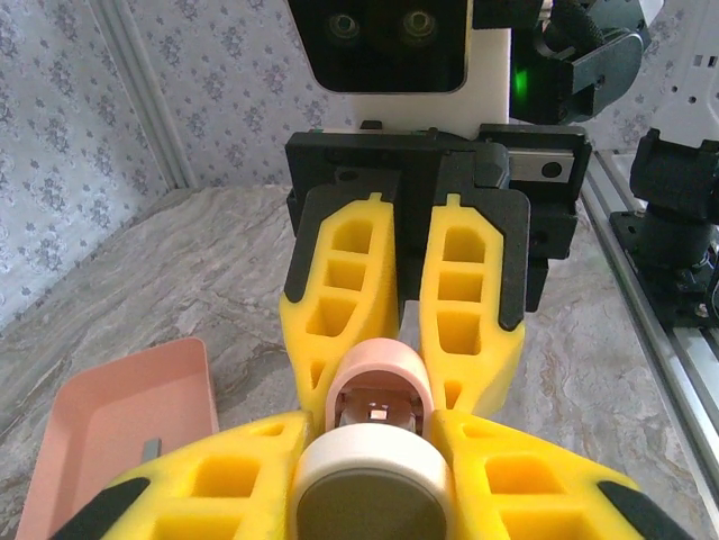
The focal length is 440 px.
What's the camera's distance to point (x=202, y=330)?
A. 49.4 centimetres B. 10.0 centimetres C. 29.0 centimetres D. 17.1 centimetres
A.
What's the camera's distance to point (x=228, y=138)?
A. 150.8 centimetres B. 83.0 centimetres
B.
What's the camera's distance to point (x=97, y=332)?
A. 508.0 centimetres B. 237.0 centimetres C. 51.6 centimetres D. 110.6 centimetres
C.
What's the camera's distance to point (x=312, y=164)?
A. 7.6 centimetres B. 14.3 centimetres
B.
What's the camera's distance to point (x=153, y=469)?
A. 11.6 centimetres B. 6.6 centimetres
B.
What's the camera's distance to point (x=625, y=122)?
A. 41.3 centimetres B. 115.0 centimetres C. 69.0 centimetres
C.
